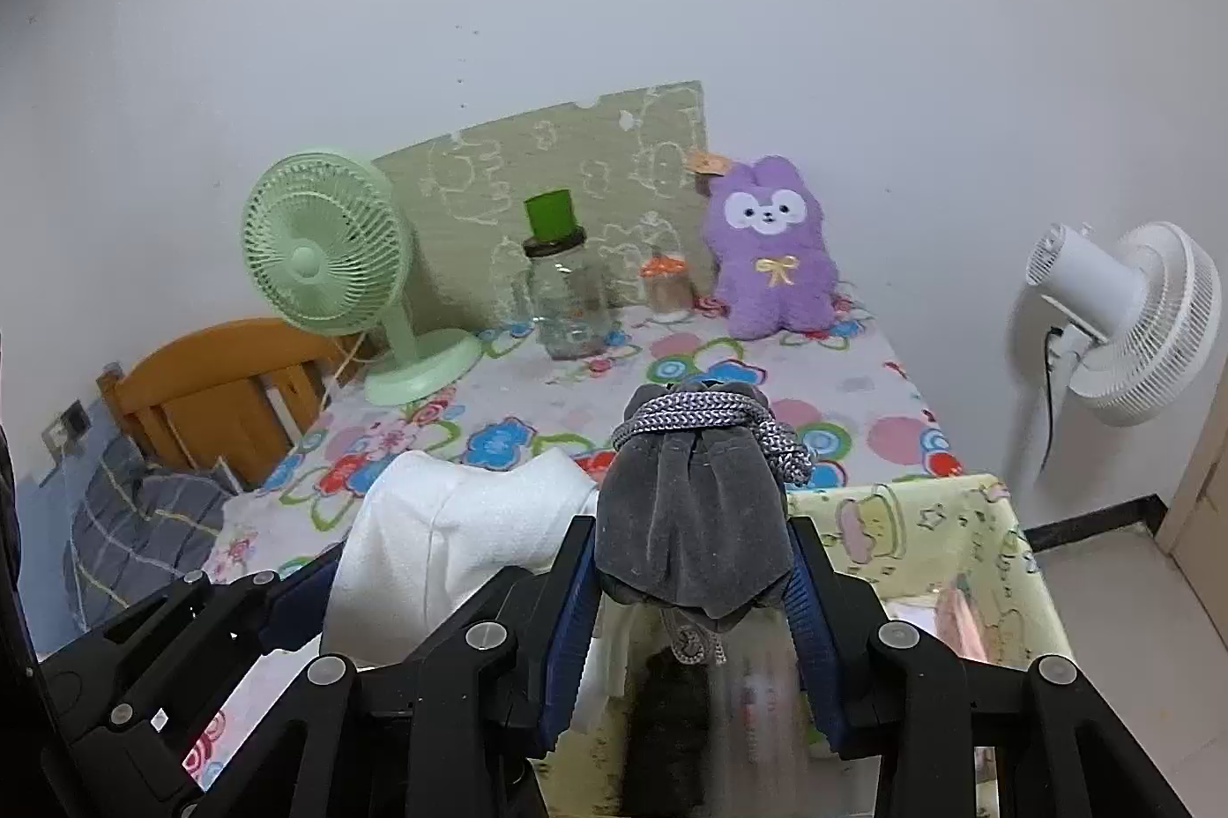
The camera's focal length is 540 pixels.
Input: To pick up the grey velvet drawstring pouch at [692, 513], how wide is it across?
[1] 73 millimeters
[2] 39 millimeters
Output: 2
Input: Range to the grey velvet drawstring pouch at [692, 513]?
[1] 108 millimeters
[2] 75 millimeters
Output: 1
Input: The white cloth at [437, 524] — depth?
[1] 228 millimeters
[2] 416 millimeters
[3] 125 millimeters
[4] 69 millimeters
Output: 3
